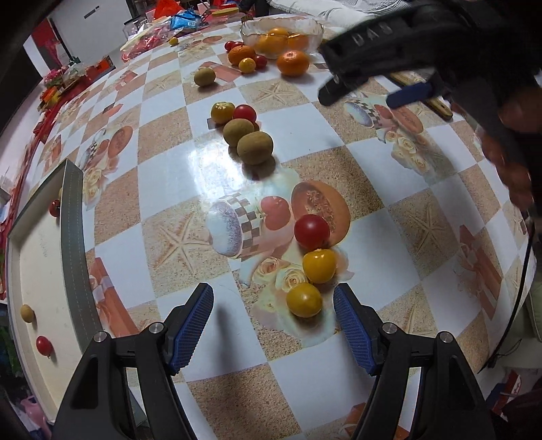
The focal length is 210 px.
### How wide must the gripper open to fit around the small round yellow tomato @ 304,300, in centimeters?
around 2.1 centimeters

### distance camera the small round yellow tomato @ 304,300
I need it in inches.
around 4.5 inches

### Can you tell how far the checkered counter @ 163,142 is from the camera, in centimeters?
around 17.9 centimeters

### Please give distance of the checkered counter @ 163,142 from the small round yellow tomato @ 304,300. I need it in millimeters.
around 196 millimeters

